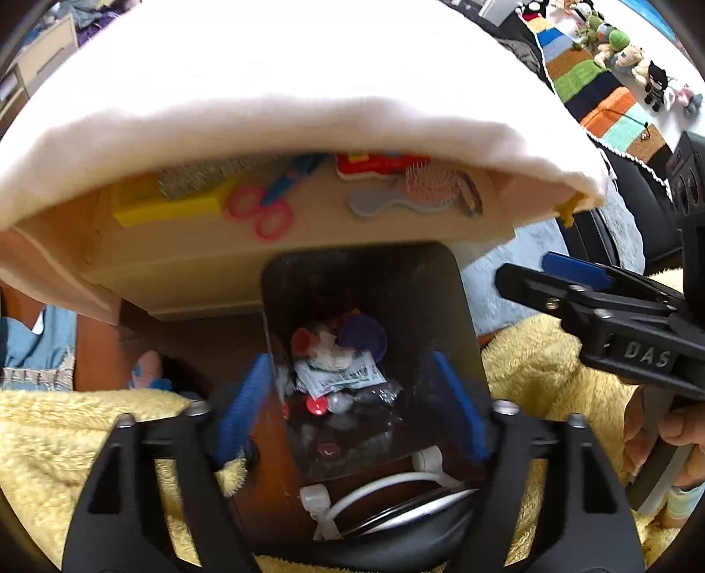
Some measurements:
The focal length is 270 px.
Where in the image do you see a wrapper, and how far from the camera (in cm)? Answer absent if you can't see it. (339, 375), 36.6 centimeters
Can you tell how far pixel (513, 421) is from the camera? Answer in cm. 6.6
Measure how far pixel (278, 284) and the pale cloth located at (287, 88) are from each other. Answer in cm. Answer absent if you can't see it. 18.1
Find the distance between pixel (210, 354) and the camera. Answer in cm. 38.6
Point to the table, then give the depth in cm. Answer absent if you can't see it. (323, 217), 24.3 centimeters
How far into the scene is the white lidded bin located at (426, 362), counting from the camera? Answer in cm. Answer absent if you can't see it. absent
